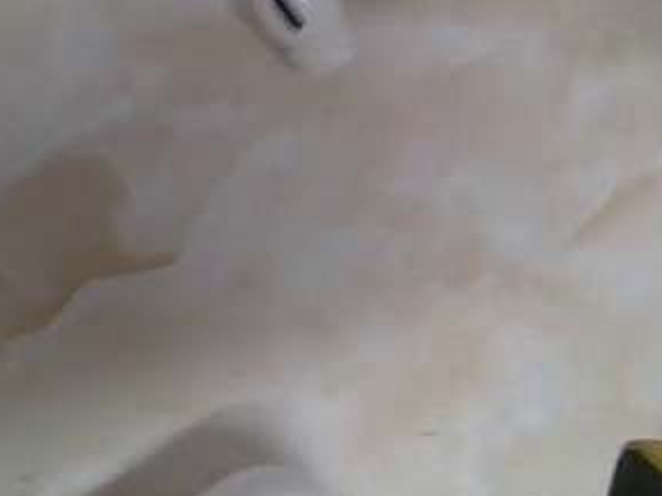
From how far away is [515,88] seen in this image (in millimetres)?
186

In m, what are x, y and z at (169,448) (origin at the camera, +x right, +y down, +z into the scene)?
(-0.029, 0.036, 0.165)

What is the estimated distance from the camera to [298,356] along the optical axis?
0.17 m

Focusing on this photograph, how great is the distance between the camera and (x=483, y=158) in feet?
0.60

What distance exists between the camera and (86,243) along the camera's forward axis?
6.42 inches

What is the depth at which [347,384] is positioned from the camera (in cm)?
17.4

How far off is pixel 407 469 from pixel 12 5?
11.4 cm

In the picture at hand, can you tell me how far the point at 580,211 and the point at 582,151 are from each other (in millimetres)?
12

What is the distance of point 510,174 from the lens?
0.606ft

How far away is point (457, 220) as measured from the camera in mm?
181

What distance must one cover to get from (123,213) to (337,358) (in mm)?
48

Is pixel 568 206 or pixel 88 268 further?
pixel 568 206

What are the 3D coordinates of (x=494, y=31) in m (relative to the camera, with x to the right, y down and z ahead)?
(0.033, -0.044, 0.186)

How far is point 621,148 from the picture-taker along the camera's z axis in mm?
191

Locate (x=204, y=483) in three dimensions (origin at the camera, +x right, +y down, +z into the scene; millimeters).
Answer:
(-23, 42, 167)

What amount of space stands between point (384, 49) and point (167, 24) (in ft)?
0.14

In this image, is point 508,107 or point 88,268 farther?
point 508,107

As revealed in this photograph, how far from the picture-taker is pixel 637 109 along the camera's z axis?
19.2cm

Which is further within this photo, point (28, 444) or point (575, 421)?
point (575, 421)

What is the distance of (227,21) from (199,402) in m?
0.07

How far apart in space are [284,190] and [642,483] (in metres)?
0.10
